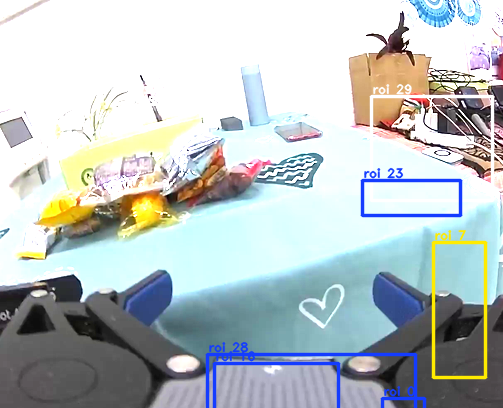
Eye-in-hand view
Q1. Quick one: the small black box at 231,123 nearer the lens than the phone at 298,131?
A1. No

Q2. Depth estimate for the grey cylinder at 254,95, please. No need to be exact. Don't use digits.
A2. Eighty-seven centimetres

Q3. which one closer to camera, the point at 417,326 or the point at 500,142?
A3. The point at 417,326

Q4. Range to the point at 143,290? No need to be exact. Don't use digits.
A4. Ten centimetres

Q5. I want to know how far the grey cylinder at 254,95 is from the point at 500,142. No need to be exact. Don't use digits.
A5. Seventy-one centimetres

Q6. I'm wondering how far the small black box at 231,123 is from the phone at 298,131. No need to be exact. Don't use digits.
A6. Twenty-seven centimetres

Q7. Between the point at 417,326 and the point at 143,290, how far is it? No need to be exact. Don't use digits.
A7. Nine centimetres

